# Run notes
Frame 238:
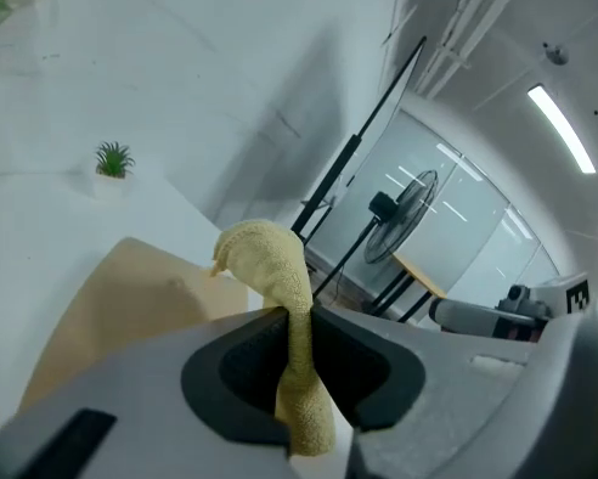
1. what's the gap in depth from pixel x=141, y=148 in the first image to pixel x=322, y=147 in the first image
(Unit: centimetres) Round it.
108 cm.
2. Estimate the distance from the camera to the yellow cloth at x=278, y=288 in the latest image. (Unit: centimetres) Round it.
11 cm.
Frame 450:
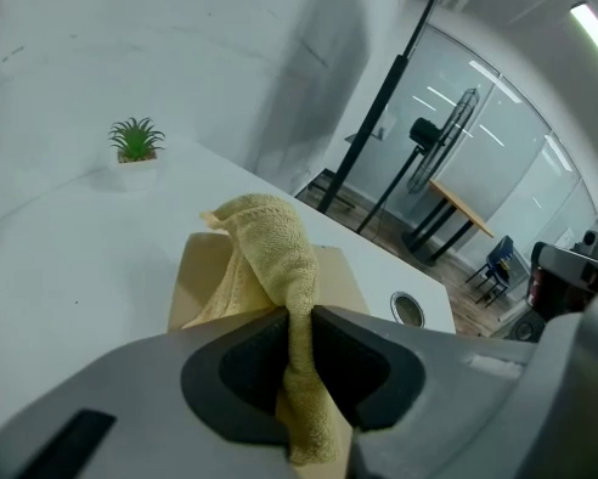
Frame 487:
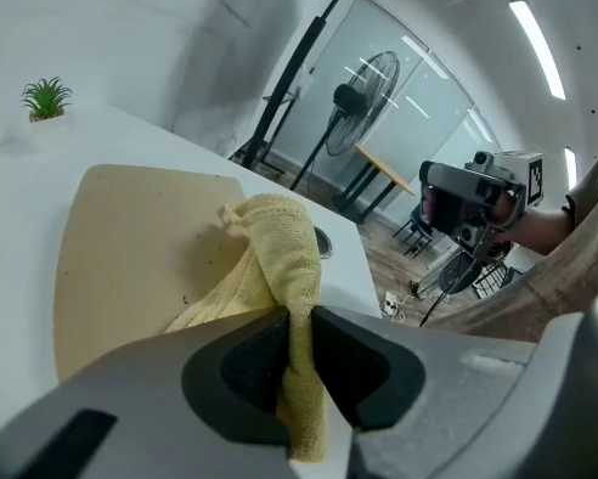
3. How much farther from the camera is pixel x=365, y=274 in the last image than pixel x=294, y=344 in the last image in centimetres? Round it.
19 cm.
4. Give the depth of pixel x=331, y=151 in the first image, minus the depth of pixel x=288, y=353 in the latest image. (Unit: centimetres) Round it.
157 cm.
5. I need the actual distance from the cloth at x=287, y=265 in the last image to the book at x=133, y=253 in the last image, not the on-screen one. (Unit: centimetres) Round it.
10 cm.
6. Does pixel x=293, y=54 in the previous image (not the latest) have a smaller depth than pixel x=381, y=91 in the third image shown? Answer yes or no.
Yes.
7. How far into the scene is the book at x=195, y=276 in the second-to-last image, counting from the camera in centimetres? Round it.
12 cm.
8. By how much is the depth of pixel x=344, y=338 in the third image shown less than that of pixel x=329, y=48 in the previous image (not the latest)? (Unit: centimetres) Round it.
45 cm.
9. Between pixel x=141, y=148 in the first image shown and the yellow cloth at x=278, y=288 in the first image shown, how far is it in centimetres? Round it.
42 cm.
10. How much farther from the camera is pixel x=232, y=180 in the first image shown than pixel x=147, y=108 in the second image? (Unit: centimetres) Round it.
47 cm.
